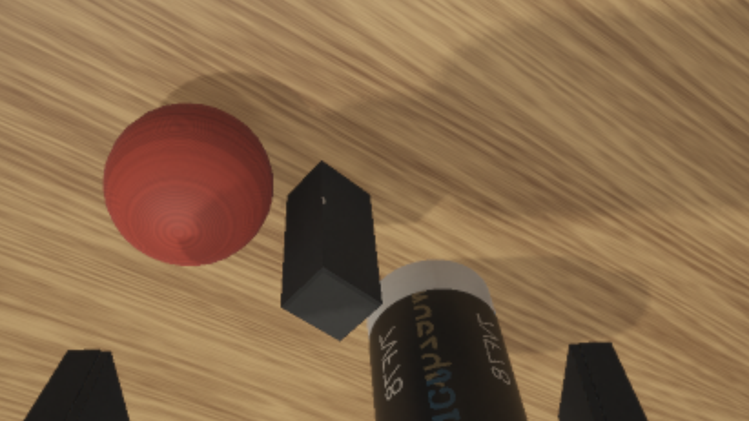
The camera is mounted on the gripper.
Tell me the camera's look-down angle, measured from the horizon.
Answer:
55 deg
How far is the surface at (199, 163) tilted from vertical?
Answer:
41 deg
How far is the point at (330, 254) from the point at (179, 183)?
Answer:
4.0 cm
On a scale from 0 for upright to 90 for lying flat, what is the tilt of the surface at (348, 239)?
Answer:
0 deg
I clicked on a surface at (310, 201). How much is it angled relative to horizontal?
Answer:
90 deg
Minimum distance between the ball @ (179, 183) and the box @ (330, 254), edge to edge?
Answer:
0.8 cm
